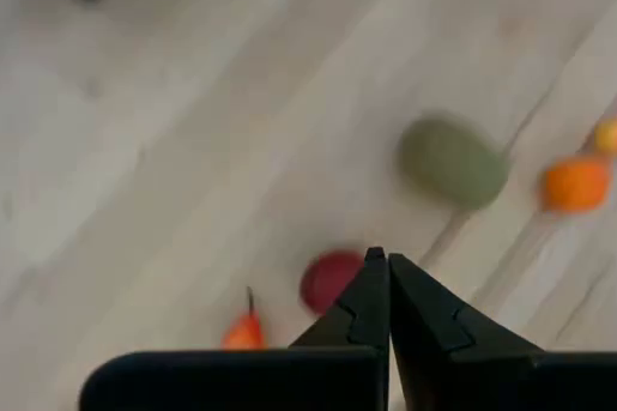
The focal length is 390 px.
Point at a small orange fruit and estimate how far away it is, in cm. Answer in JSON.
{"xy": [578, 177], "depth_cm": 26.4}
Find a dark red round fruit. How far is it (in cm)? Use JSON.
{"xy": [333, 269], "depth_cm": 22.6}
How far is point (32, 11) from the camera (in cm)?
23.6
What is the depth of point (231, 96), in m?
0.254
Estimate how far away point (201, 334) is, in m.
0.245
